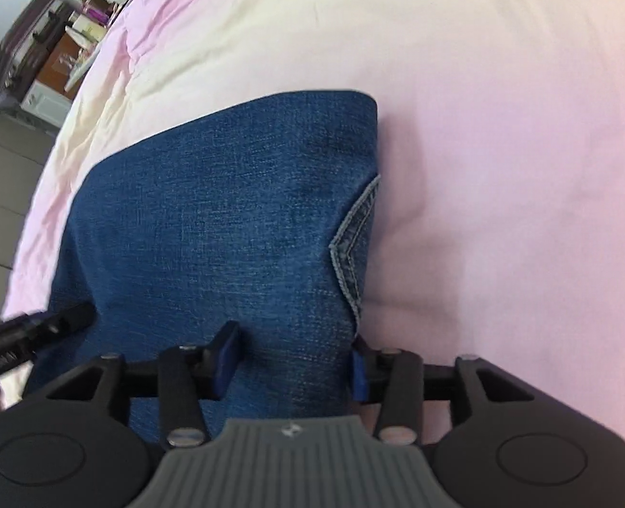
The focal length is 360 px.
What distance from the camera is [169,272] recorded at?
16.9cm

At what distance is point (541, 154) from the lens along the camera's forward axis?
14.5cm

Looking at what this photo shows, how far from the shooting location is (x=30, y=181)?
1.949 metres

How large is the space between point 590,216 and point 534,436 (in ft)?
0.409

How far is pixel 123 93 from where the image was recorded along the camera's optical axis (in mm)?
450

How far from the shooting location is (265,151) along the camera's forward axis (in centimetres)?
15.5

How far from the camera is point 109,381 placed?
69 millimetres

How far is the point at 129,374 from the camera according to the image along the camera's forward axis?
79 mm

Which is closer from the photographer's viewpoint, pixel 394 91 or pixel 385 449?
pixel 385 449

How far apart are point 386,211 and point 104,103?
50.3cm

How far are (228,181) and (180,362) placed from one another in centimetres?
9.9

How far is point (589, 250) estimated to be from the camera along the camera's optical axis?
0.408 feet

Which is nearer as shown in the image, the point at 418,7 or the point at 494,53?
the point at 494,53

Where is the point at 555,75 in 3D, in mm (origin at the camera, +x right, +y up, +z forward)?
(133, 96, 143)

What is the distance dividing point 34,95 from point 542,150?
1.687 metres

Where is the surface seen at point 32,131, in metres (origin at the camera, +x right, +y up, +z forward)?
(-1.996, 0.873, 1.866)

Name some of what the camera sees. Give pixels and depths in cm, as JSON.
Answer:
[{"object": "stitched pocket", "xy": [350, 242], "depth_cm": 13.2}]

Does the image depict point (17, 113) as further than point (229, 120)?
Yes
